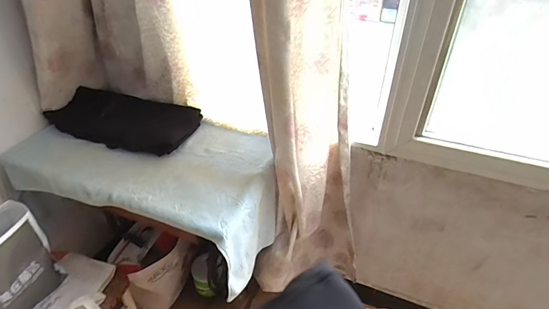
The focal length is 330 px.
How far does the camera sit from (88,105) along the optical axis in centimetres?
121.0

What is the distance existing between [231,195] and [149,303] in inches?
28.64

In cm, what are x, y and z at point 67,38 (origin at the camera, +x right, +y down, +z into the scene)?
(-67.2, -37.7, 108.5)

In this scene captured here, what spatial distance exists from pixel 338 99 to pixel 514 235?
2.161 ft

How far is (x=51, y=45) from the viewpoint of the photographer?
3.424 ft

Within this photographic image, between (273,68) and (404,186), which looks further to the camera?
(404,186)

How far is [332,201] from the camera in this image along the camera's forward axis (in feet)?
3.945

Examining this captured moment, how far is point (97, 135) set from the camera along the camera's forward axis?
111.8 cm

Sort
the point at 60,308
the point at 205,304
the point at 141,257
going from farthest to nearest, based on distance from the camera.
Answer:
the point at 205,304, the point at 141,257, the point at 60,308

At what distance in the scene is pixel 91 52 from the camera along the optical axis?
1.195m

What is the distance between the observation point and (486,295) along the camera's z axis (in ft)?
3.827

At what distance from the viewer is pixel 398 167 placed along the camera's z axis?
3.324 feet

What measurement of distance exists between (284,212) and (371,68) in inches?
20.37

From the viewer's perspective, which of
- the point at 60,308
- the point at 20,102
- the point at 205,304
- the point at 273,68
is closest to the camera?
the point at 273,68

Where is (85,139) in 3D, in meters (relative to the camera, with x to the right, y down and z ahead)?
(-0.629, -0.049, 1.110)

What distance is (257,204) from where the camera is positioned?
919 millimetres

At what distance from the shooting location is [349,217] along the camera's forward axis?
114.7cm

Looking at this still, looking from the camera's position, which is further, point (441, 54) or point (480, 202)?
point (480, 202)

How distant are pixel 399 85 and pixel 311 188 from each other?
405mm

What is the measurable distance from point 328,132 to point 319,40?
268 millimetres

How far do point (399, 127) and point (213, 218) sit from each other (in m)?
0.563

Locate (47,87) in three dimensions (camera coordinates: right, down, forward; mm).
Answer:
(-760, -225, 1119)
